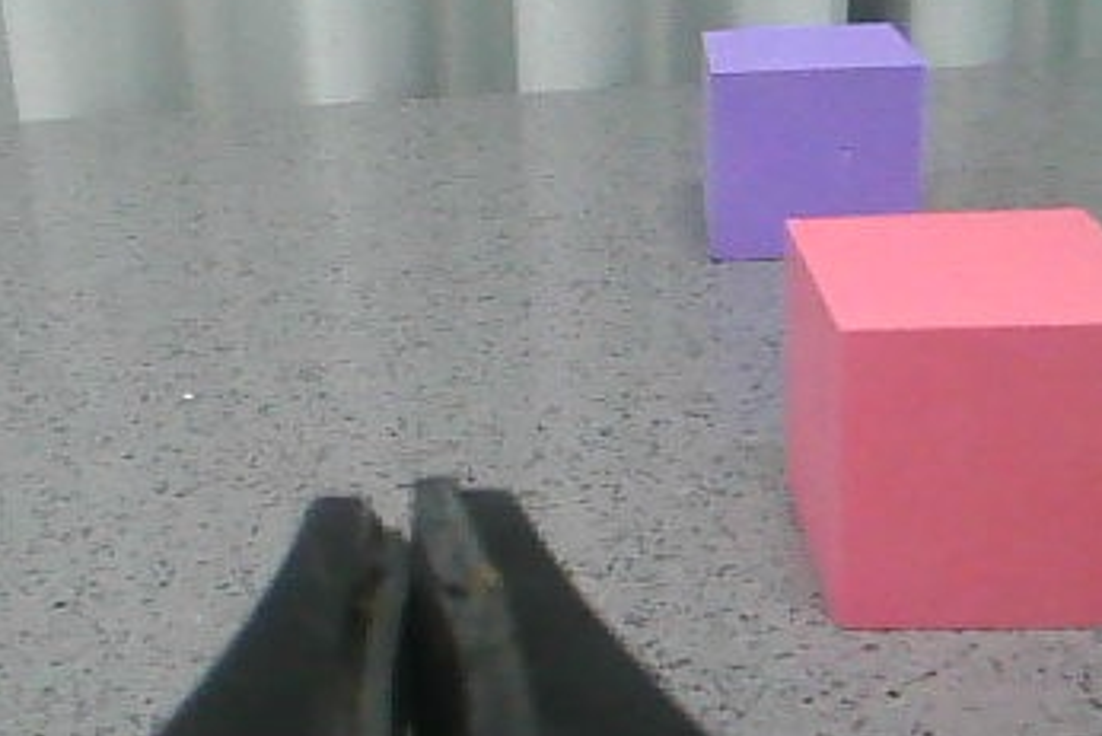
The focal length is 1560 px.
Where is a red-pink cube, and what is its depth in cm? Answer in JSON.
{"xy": [985, 361], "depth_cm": 27.1}
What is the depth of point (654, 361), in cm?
41.2
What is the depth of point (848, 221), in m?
0.324
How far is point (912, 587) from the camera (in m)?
0.287
